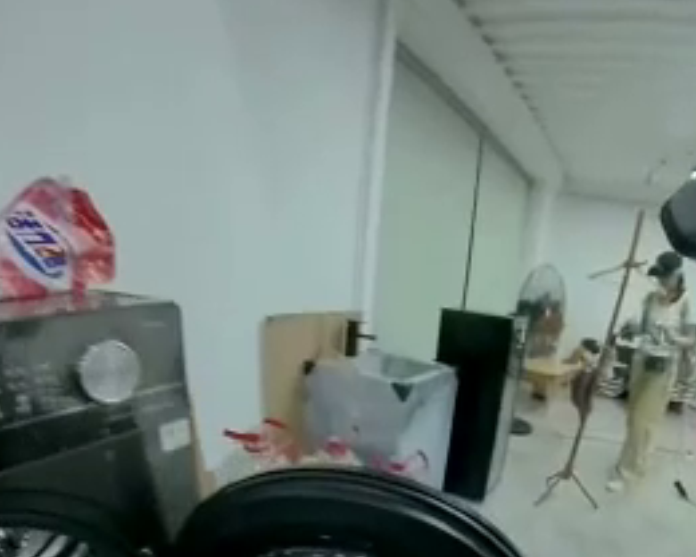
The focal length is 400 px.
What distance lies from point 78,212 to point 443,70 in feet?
9.22

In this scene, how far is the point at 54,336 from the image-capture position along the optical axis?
0.36 m

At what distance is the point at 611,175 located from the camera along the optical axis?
489.4 cm

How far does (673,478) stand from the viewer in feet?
7.23

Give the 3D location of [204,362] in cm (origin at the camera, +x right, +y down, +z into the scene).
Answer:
(-50.8, 27.8, 137.9)

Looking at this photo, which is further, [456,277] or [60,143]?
[456,277]

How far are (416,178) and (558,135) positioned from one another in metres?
2.48

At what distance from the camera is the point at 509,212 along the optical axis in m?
4.48

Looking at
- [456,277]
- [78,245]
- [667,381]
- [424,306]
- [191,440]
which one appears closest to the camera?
[191,440]

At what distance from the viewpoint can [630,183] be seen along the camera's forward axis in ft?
15.66

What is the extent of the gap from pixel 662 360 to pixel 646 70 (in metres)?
2.09

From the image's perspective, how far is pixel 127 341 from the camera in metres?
0.42

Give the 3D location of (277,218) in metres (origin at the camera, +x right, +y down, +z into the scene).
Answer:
(-0.276, -0.239, 1.637)

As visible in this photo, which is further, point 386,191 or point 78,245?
point 386,191

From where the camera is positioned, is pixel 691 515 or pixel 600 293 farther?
pixel 600 293

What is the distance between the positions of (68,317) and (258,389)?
126.8cm

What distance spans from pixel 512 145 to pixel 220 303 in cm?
378.2

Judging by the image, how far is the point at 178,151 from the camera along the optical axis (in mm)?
1292

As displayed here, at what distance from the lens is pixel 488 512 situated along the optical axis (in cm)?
182.5

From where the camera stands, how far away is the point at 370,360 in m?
1.91

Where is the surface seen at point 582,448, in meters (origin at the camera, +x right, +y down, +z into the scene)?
(1.923, 1.298, 2.758)

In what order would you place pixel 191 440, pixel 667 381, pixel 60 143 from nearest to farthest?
pixel 191 440 < pixel 60 143 < pixel 667 381

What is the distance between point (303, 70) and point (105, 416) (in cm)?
164.5
